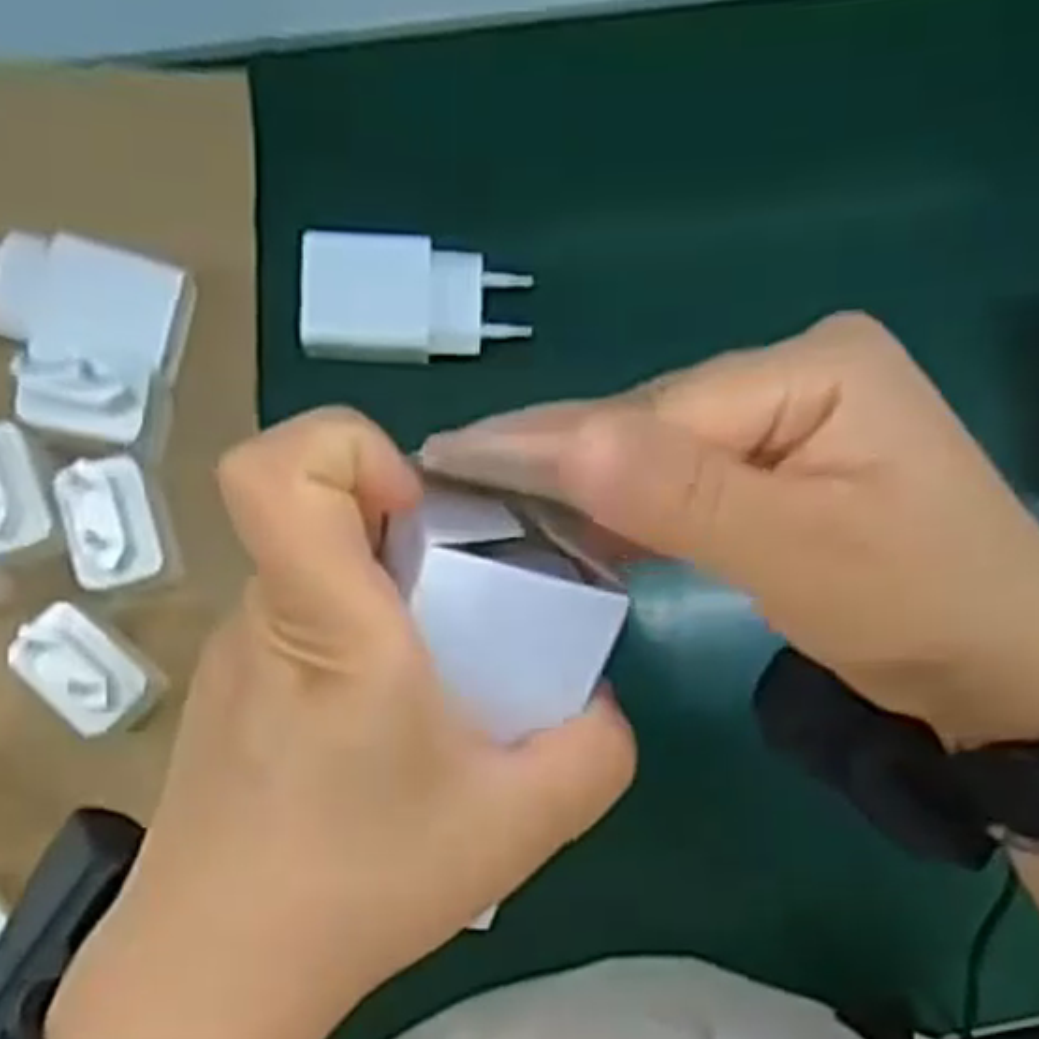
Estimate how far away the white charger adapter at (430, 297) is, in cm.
46.5
